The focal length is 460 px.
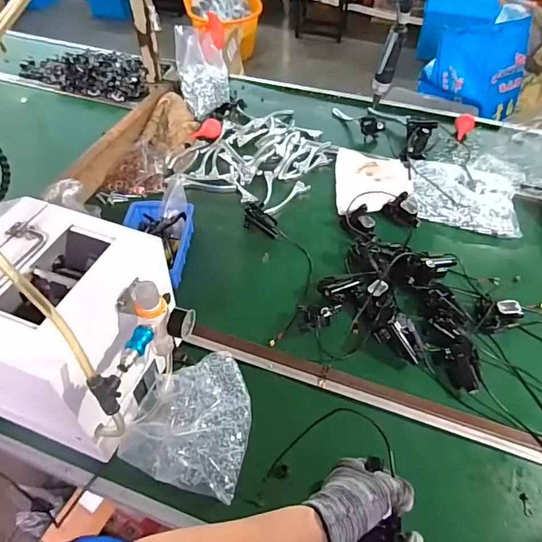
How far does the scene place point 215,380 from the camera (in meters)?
0.746

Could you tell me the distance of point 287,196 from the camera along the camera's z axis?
1035 mm

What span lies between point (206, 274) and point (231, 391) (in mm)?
267

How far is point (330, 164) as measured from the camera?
3.676ft

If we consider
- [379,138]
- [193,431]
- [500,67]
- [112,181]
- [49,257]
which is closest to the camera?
[49,257]

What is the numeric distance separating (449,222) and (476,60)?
949mm

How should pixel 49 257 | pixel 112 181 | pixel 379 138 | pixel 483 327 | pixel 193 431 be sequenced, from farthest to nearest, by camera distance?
pixel 379 138 > pixel 112 181 > pixel 483 327 > pixel 193 431 > pixel 49 257

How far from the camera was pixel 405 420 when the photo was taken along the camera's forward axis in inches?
28.32

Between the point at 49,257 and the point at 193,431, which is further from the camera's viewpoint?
the point at 193,431

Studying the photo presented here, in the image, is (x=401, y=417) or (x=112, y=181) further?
(x=112, y=181)

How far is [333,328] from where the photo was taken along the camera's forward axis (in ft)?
2.689

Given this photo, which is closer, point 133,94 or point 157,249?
point 157,249

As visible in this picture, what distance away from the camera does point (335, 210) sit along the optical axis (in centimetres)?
103.7

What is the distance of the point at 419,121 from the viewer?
1.210 m

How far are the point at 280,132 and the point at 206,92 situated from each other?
226 mm

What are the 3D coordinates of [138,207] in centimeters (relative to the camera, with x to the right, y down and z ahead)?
(-27.9, -13.4, 95.7)

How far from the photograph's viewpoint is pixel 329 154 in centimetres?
113.2

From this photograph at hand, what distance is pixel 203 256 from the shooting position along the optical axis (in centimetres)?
94.0

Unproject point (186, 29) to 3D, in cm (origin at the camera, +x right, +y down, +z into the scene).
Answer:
(-21.6, -62.1, 117.0)

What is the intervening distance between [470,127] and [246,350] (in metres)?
0.863

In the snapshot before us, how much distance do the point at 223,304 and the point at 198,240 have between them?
0.162 metres

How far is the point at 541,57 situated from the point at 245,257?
1554mm

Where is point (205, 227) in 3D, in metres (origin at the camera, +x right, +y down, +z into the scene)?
(-0.140, -0.092, 0.975)
